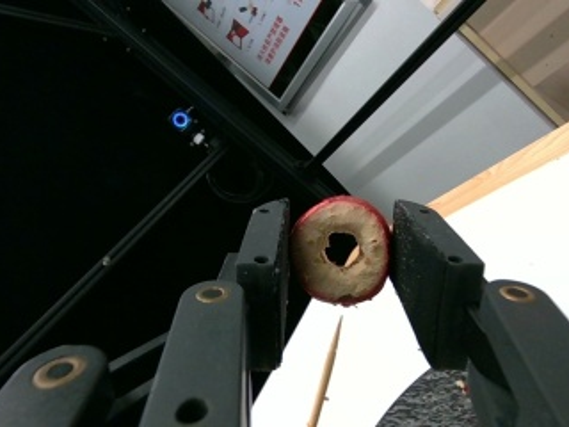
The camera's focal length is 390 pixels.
the surface at (507, 68) distance from lens:
1.25m.
the surface at (541, 63) camera range:
1.22m.
range to the surface at (480, 153):
1.43m.
the surface at (214, 75) depth from viewpoint:
1.59m.
the surface at (312, 32) camera depth:
1.45m.
range to the surface at (347, 36):
1.40m.
sensor-to-surface at (347, 187) distance:
1.85m.
